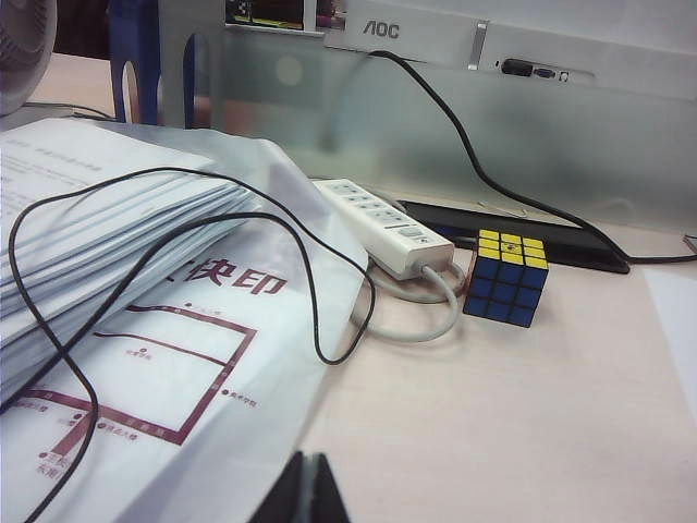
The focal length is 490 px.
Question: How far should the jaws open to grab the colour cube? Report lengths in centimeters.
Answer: 6

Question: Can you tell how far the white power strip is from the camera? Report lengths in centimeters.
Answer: 44

